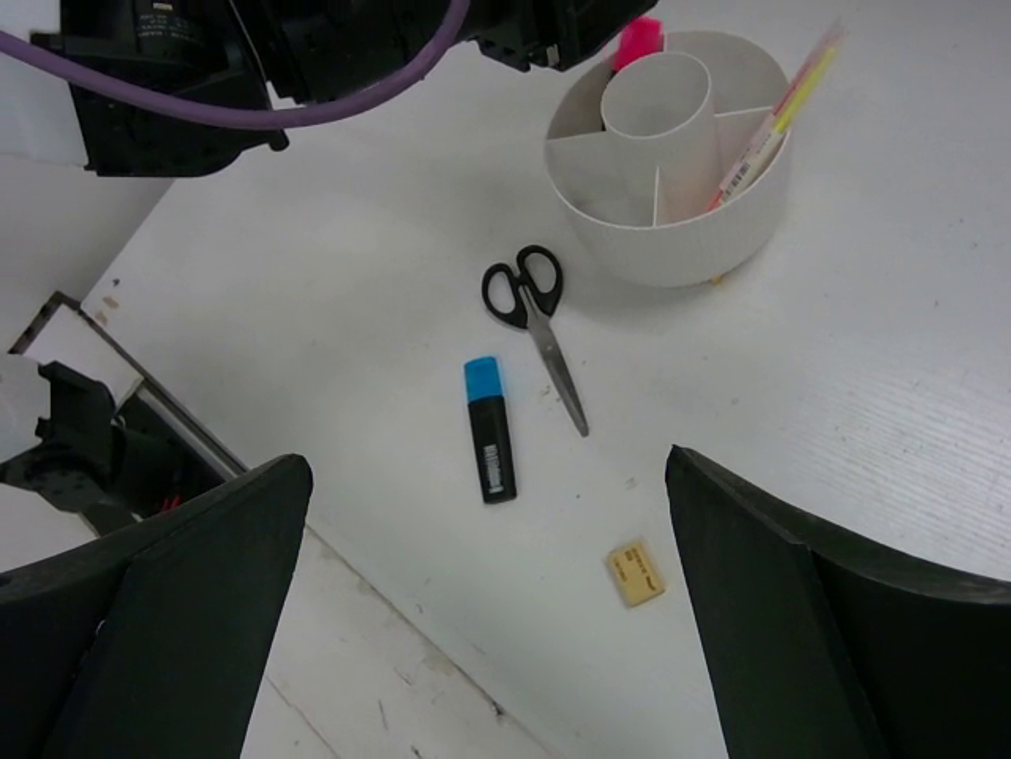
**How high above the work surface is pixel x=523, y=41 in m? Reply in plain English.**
Pixel x=523, y=41 is 0.189 metres above the work surface.

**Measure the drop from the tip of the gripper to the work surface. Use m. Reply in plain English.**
The fingertips are 0.262 metres off the work surface.

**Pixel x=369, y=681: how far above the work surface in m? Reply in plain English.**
Relative to the work surface, the height of pixel x=369, y=681 is 0.000 metres.

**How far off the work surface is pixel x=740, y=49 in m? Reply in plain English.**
Measured up from the work surface, pixel x=740, y=49 is at 0.089 metres.

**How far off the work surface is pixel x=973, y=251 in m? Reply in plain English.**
Pixel x=973, y=251 is 0.000 metres above the work surface.

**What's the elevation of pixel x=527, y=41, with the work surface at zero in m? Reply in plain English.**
Relative to the work surface, the height of pixel x=527, y=41 is 0.187 metres.

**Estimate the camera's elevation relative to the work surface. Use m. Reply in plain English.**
The lens's height over the work surface is 0.396 metres.

